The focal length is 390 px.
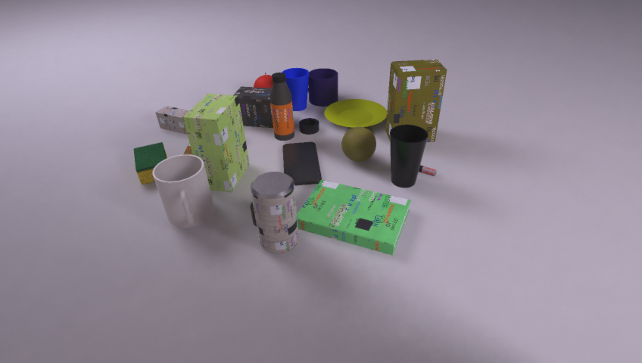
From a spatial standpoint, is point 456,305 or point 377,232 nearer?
point 456,305

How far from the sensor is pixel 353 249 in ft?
2.103

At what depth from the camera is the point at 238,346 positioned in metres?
0.508

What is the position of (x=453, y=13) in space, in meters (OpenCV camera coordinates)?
(0.616, -0.777, 1.817)

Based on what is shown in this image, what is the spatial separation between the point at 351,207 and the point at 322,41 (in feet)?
3.387

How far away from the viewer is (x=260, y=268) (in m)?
0.613

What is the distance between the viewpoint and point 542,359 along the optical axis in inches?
19.02

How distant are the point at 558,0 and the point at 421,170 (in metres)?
1.772

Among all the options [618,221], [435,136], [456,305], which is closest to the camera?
[456,305]

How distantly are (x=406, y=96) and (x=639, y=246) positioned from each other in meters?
0.480

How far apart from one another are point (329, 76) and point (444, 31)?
76.6cm

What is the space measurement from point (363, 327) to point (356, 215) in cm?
20.3

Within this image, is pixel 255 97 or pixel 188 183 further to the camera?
pixel 255 97

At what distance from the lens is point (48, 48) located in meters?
1.572

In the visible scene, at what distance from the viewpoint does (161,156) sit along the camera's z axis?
2.671 ft

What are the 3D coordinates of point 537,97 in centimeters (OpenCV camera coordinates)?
(59.5, -23.0, 107.6)

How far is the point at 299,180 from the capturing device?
785mm

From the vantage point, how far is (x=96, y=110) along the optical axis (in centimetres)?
109.0

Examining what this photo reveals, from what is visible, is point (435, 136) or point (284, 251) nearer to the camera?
point (284, 251)

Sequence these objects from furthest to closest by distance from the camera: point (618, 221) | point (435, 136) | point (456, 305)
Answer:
point (435, 136)
point (618, 221)
point (456, 305)

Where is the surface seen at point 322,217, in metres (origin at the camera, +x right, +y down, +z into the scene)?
(0.003, 0.062, 0.671)

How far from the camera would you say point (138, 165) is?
2.589ft

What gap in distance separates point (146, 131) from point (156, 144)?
16.1 centimetres
